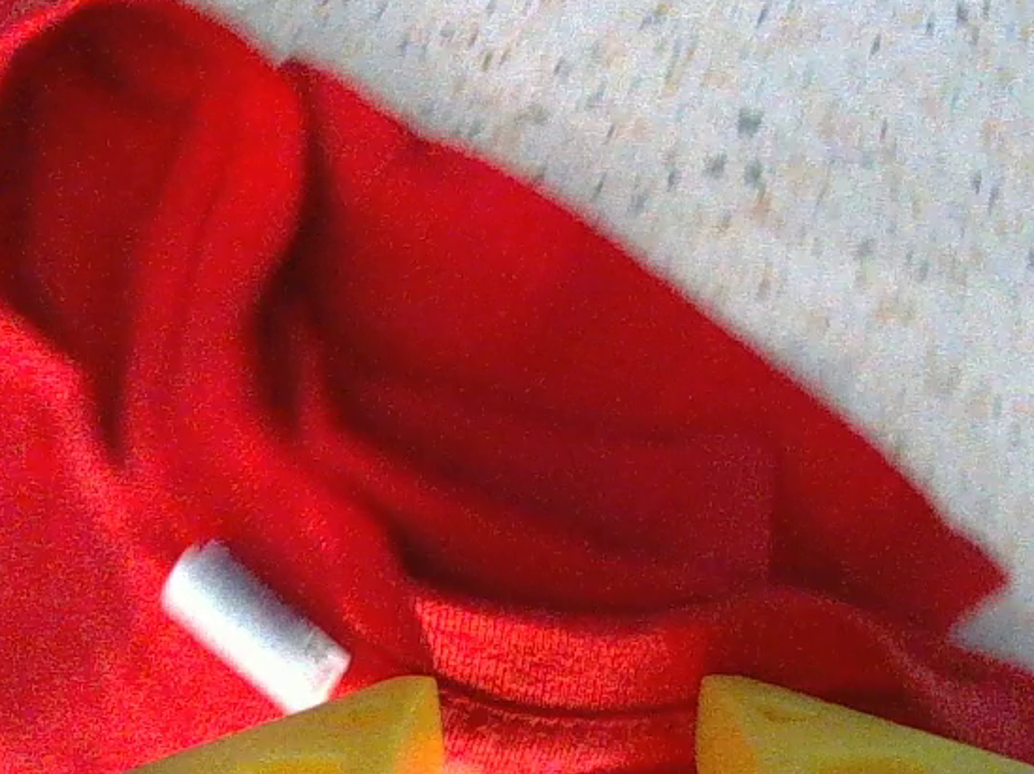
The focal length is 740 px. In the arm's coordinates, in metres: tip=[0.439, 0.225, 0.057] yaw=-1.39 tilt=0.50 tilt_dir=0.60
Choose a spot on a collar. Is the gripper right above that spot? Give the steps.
Collar: pixel (554, 661)
Spot straight below the gripper: (574, 701)
Gap right in the image ≈ -0.002 m
Gap up in the image ≈ 0.005 m
Image right, in the arm's axes = (cos(yaw), sin(yaw)) = (cos(-1.39), sin(-1.39)) = (0.180, -0.984)
Image up, in the arm's axes = (-sin(yaw), cos(yaw)) = (0.984, 0.180)
Move = gap right × image right + gap up × image up = -0.002 × (0.180, -0.984) + 0.005 × (0.984, 0.180) = (0.005, 0.003) m
Goal = tip + move = (0.439, 0.225) + (0.005, 0.003) = (0.444, 0.228) m
Length of the move = √(0.005² + 0.003²) = 0.006 m
Lined up (within 0.02 m)? 0.006 < 0.02, so yes
